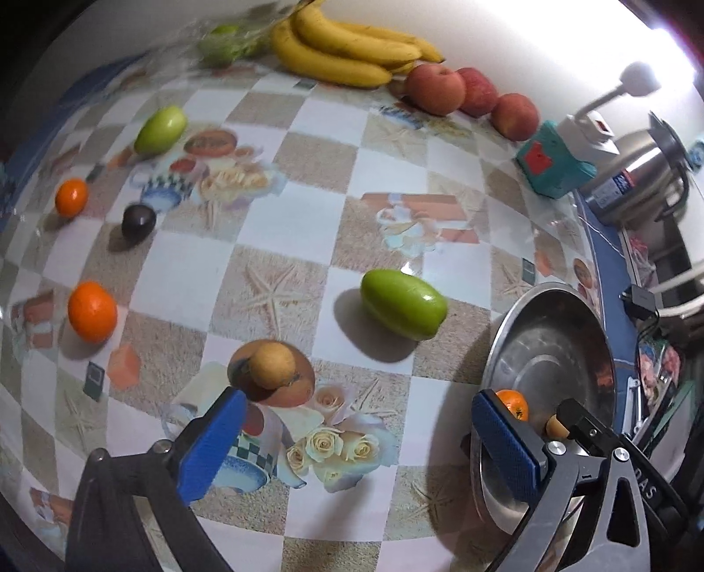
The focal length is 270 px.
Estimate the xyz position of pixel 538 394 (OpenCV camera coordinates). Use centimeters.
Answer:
(16.7, 7.8, 19.9)

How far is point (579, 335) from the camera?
0.716 feet

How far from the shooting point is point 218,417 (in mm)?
81

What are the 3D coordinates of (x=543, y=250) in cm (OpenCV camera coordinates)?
(20.8, -6.6, 24.4)

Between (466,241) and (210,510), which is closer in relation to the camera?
(210,510)

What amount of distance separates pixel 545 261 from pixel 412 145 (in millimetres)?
188

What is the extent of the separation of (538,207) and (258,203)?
1.041 feet

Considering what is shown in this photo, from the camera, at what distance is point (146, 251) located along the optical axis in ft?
0.489

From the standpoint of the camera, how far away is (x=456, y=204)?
0.731 ft

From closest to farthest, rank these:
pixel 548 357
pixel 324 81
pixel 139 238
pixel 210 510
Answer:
pixel 210 510
pixel 139 238
pixel 548 357
pixel 324 81

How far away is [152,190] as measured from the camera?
159mm

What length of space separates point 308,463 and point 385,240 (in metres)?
0.162

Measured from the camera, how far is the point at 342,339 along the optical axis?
0.170 m

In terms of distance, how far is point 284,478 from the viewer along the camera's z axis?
0.455ft

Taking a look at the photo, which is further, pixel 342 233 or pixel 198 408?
pixel 342 233

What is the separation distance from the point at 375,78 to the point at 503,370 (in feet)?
1.089

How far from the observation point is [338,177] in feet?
0.655
